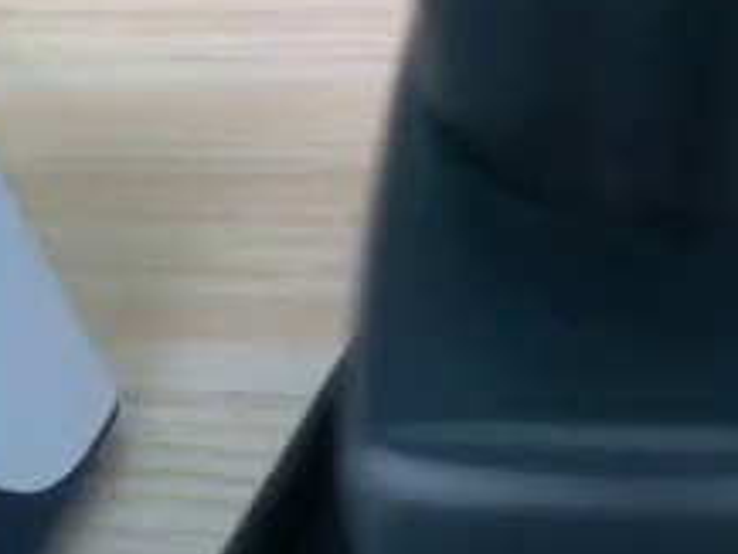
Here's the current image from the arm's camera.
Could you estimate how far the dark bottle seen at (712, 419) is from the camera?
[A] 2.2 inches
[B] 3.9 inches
A
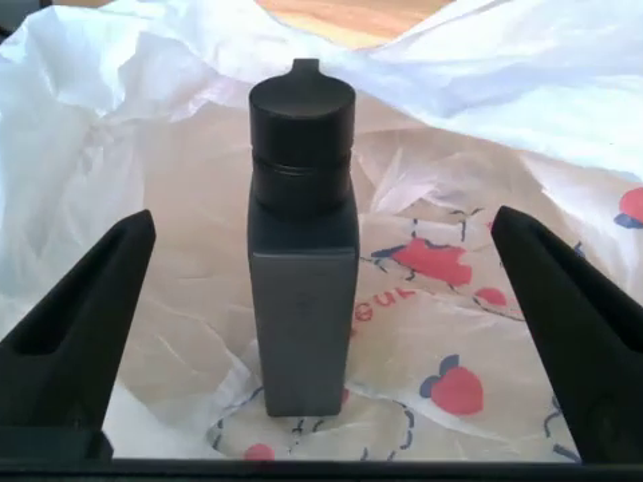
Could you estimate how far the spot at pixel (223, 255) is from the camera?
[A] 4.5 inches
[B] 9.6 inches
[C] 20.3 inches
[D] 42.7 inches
B
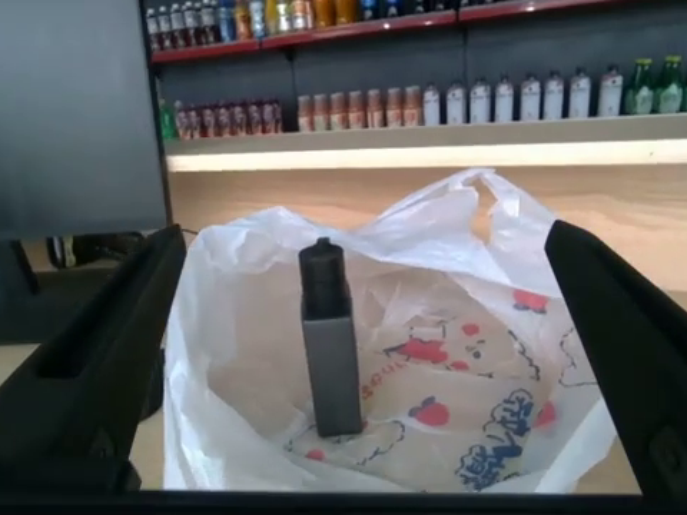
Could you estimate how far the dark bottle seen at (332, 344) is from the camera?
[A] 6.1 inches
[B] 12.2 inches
B
